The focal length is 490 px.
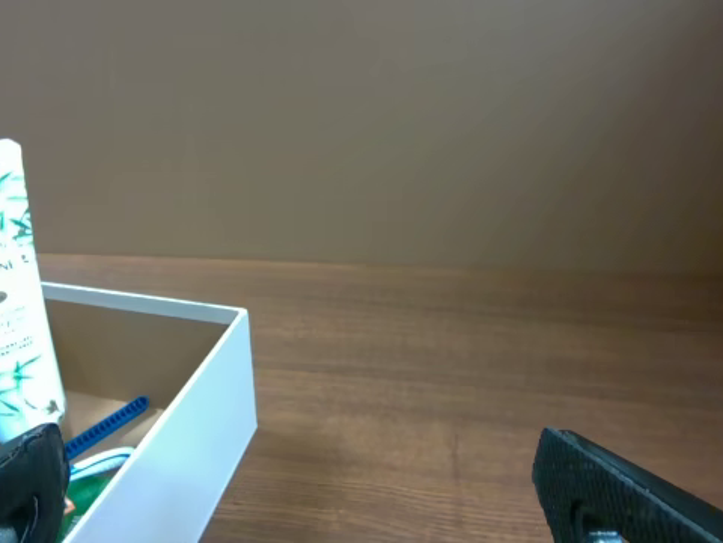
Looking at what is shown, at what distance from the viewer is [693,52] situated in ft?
1.730

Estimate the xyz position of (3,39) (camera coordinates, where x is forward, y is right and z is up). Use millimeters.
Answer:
(503, -399, 259)

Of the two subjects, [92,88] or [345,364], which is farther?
[92,88]

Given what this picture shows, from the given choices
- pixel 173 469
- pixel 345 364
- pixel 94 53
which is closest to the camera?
pixel 173 469

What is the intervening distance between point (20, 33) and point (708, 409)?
75.2 cm

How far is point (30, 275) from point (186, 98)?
0.324 metres

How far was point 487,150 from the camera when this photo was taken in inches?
22.44

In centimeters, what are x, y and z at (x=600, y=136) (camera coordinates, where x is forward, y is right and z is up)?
(56.5, 26.2, 14.9)

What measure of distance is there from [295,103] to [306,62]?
44mm

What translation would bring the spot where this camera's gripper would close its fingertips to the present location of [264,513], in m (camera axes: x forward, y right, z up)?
(0.200, -0.050, -0.114)

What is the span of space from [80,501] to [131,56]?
45.2cm

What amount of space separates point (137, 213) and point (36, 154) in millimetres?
139

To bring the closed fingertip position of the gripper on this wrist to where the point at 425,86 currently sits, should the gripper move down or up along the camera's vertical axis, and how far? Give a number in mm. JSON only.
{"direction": "up", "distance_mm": 234}

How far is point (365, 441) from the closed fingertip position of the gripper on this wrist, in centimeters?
27.6

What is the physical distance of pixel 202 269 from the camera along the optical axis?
604mm

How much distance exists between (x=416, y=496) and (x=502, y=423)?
0.335 ft

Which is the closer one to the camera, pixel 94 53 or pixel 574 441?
pixel 574 441

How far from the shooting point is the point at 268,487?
0.312m

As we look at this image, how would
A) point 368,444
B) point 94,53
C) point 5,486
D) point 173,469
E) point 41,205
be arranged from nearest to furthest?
point 5,486
point 173,469
point 368,444
point 94,53
point 41,205

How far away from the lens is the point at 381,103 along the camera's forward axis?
1.782 ft

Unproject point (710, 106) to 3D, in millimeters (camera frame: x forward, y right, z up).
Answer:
(552, 367, 175)

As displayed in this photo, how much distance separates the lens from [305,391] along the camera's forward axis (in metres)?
0.400

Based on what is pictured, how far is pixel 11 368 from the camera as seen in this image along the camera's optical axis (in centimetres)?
27.7

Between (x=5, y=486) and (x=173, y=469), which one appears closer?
(x=5, y=486)

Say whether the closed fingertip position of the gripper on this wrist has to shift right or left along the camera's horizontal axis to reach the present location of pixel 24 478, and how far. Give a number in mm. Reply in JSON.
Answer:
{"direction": "left", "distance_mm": 46}

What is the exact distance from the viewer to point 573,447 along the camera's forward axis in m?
0.088

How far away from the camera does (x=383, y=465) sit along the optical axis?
1.102 feet
